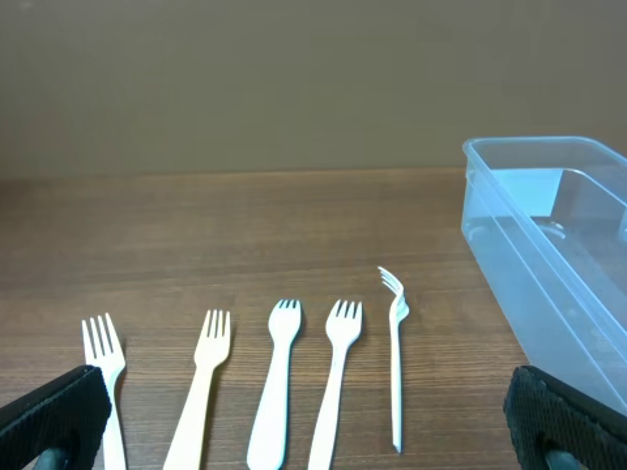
### Placing cropped thumbnails of the thin white utensil at x=267, y=444 and the white fork at x=110, y=357 side by side in their original left-to-right order, which would be at the left end, the thin white utensil at x=267, y=444 or the white fork at x=110, y=357?
A. the thin white utensil
B. the white fork
B

### If you cut the photo vertically between the white fork at x=110, y=357 and the thin white utensil at x=267, y=444, would the thin white utensil at x=267, y=444 be on the left-hand piece?
A. no
B. yes
A

